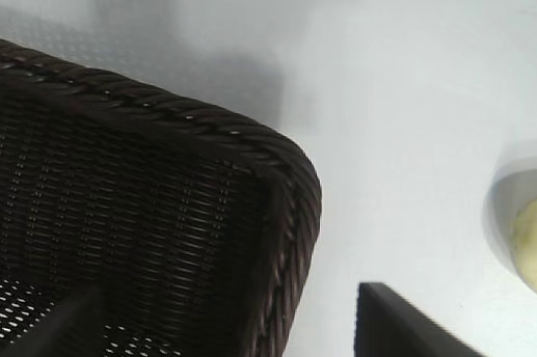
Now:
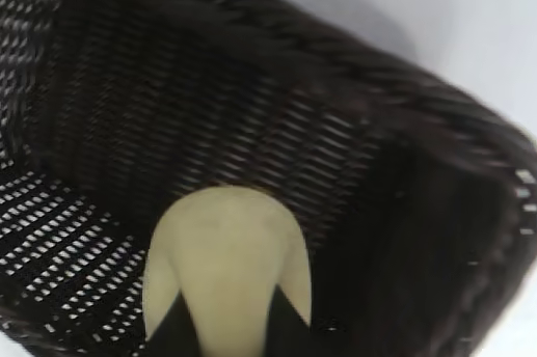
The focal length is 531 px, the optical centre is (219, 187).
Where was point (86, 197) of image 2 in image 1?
[11, 275]
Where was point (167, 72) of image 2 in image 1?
[66, 152]
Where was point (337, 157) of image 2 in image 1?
[213, 197]
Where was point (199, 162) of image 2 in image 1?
[102, 222]
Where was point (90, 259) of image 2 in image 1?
[14, 327]
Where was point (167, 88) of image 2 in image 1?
[68, 165]
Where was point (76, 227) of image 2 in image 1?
[1, 302]
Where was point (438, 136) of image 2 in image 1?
[230, 149]
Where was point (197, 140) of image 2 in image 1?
[99, 205]
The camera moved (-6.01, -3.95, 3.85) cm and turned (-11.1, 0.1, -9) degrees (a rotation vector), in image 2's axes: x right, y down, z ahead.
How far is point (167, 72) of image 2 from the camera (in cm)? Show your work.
Match in image 1: (66, 152)
Lens distortion: small
Corrected for the turn = (66, 152) rotated by (11.1, -0.1, 9) degrees = (75, 21)
Shift in x = 75 - 167 = -92 px
Pixels from centre = 75 - 219 = -144 px
Depth = (focal length * move right - pixels from centre * move ahead) / shift = (531 * (-6.01) - (-144) * 3.85) / (-92) = (-3191.31 - (-554.4)) / (-92) = -2636.91 / (-92) = 28.7 cm
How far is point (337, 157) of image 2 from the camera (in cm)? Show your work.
Match in image 1: (213, 197)
Lens distortion: small
Corrected for the turn = (213, 197) rotated by (11.1, -0.1, 9) degrees = (219, 92)
Shift in x = 219 - 337 = -118 px
Pixels from centre = 219 - 219 = 0 px
Depth = (focal length * move right - pixels from centre * move ahead) / shift = (531 * (-6.01) - 0 * 3.85) / (-118) = (-3191.31 - 0) / (-118) = -3191.31 / (-118) = 27.0 cm
